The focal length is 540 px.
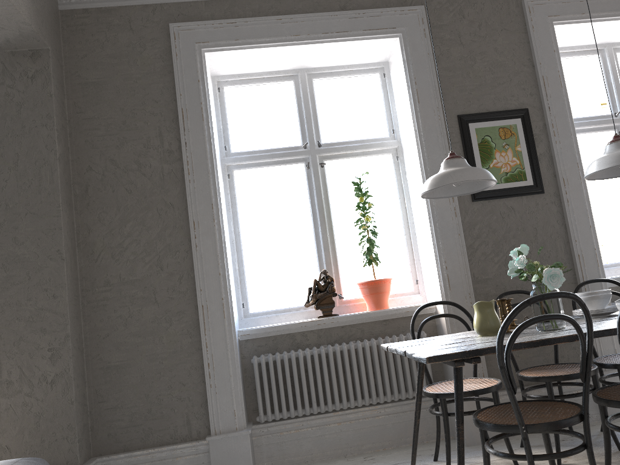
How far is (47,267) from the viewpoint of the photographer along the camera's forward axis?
310 centimetres

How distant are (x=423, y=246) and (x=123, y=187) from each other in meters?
2.05

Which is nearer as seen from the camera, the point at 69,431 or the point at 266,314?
the point at 69,431

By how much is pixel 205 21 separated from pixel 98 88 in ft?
2.73

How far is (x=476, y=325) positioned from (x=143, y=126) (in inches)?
94.8

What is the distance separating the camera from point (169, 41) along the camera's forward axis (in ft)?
11.8

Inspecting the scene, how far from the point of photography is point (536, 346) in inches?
85.4

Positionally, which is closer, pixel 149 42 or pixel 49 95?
pixel 49 95

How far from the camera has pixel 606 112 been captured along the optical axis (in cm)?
826

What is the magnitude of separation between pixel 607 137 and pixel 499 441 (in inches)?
253

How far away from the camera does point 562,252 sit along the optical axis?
3657 millimetres

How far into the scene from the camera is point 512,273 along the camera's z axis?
8.50 feet

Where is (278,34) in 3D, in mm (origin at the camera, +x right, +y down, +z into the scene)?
(-374, -1345, 3650)

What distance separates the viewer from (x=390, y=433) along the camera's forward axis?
3553mm

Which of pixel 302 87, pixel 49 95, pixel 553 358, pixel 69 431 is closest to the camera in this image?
pixel 69 431

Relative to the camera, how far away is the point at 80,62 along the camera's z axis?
3509mm

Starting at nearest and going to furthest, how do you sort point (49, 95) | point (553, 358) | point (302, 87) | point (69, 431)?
point (69, 431), point (49, 95), point (553, 358), point (302, 87)

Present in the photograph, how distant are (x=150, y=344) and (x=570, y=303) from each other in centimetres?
274

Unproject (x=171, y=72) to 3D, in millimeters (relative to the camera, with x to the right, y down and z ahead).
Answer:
(-1073, -1064, 3562)

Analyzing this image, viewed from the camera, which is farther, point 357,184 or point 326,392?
point 357,184

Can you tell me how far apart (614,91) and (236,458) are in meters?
3.93

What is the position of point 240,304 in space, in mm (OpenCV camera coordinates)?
(-645, 505, 3741)

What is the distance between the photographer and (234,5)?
3.68 metres
